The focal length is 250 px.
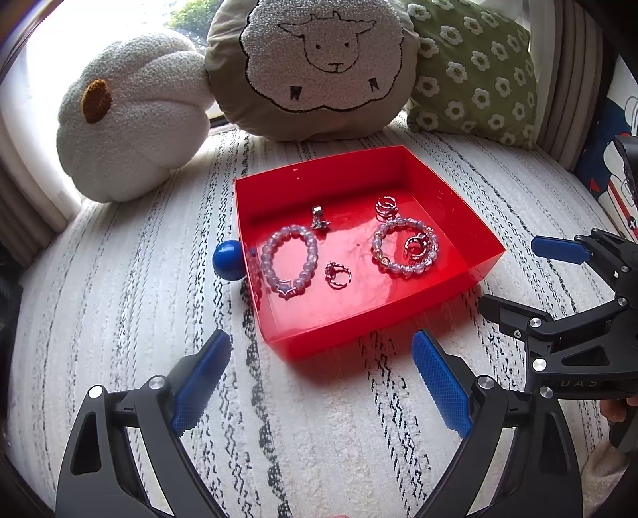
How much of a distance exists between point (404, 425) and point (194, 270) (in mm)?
241

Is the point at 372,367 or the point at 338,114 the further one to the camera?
the point at 338,114

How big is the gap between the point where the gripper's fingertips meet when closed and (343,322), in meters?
0.02

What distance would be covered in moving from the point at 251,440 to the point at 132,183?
1.278ft

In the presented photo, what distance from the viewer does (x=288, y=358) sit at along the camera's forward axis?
170 mm

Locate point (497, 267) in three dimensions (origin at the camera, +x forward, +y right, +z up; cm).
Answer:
(21.3, 19.2, -0.3)

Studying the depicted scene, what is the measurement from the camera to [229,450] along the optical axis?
0.14 m

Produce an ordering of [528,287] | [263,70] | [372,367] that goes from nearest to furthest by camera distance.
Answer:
[372,367], [528,287], [263,70]

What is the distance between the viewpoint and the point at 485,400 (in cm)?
5.8

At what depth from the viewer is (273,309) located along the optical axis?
20.2 cm

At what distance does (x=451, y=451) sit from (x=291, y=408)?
0.13 meters

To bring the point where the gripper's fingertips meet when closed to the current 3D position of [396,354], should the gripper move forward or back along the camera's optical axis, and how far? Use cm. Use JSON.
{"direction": "forward", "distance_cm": 4.5}

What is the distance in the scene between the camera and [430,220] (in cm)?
25.1

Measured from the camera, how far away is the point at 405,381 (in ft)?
0.53

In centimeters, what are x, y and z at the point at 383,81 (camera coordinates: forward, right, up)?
(29.0, 10.1, 28.2)

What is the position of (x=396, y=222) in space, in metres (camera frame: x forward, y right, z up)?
(0.243, 0.082, 0.044)

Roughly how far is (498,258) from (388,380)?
135 millimetres

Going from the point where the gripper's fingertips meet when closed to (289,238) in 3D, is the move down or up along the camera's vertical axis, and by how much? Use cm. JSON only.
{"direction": "up", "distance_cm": 6.2}

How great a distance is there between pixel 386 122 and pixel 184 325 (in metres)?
0.43

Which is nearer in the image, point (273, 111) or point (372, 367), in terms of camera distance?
point (372, 367)

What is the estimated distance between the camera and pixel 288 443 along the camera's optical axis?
140 millimetres

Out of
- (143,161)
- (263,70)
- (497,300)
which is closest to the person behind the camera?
(497,300)

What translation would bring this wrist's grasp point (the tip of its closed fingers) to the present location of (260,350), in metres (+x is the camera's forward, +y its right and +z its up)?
(0.054, -0.046, -0.033)

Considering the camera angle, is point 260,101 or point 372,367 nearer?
point 372,367

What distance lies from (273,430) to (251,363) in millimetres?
56

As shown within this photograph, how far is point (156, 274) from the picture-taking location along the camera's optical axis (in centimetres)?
23.6

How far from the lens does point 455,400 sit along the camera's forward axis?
66 millimetres
